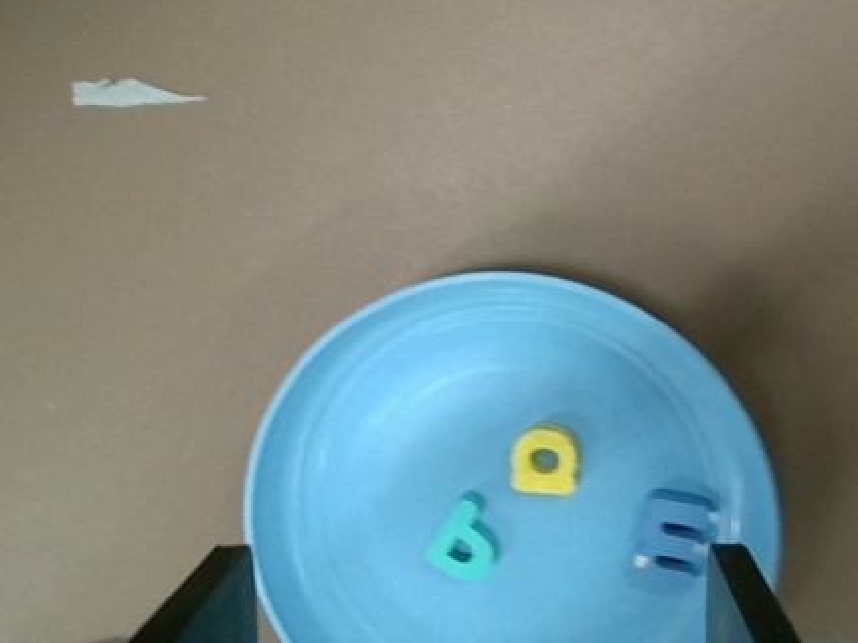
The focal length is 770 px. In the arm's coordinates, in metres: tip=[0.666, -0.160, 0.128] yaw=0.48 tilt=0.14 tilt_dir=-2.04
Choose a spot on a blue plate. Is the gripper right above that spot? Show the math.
Blue plate: at (396, 420)
Spot straight below the gripper: (542, 381)
Offset right in the image ≈ -0.057 m
Offset up in the image ≈ -0.017 m
Image right, in the arm's axes = (cos(yaw), sin(yaw)) = (cos(0.48), sin(0.48)) = (0.887, 0.462)
Image up, in the arm's axes = (-sin(yaw), cos(yaw)) = (-0.462, 0.887)
Move = offset right · image right + offset up · image up = -0.057 · (0.887, 0.462) + (-0.017) · (-0.462, 0.887) = (-0.043, -0.041) m
Target = tip + move = (0.666, -0.160) + (-0.043, -0.041) = (0.623, -0.201) m
Length of the move = √((-0.043)² + (-0.041)²) = 0.059 m
Lined up (within 0.02 m)? 0.059 ≥ 0.02, so no
